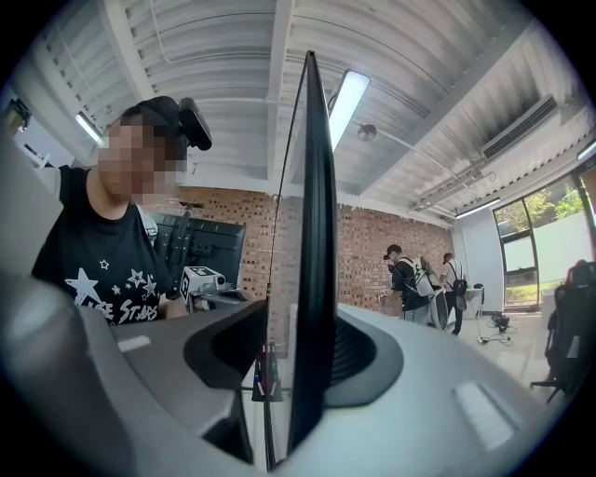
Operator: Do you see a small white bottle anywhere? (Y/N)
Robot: N
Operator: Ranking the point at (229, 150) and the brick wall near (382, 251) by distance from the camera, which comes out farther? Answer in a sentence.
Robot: Ranking the point at (229, 150) and the brick wall near (382, 251) by depth, the farther comes out as the brick wall near (382, 251).
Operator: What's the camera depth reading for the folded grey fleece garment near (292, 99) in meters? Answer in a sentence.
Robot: I can't find the folded grey fleece garment in this picture.
